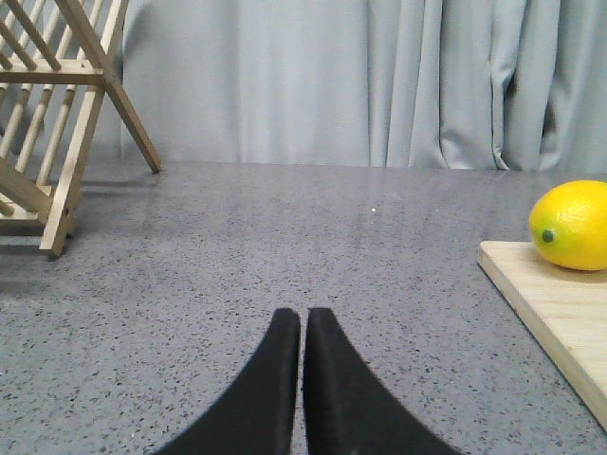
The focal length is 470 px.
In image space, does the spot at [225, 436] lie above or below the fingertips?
below
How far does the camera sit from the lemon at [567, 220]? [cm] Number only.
31.6
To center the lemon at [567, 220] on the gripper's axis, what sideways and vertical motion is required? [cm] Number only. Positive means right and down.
(18.0, 4.7)
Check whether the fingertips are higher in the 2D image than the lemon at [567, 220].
no
